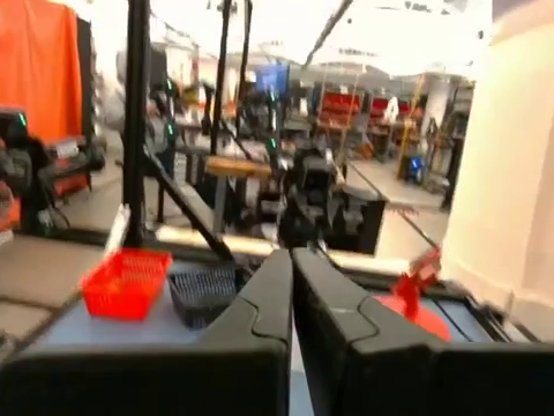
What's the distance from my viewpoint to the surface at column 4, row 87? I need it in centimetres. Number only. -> 231.3
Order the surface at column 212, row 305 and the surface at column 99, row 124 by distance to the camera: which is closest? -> surface at column 212, row 305
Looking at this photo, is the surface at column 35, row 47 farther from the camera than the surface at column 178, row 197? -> Yes
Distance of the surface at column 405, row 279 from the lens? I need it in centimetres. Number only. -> 67.7
